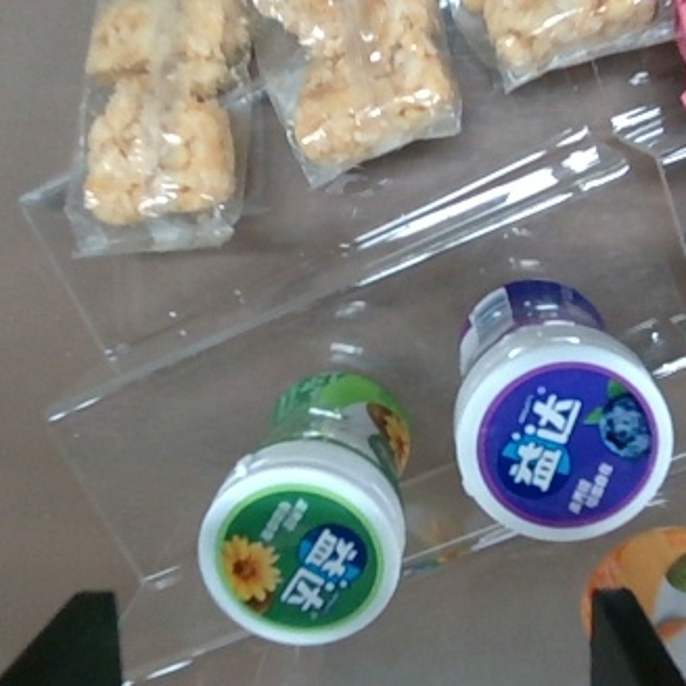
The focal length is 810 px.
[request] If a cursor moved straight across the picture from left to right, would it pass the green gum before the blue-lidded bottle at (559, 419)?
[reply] yes
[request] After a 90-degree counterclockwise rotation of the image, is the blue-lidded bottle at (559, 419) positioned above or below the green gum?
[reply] above
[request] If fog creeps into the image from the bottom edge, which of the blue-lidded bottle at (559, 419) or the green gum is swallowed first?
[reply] the green gum
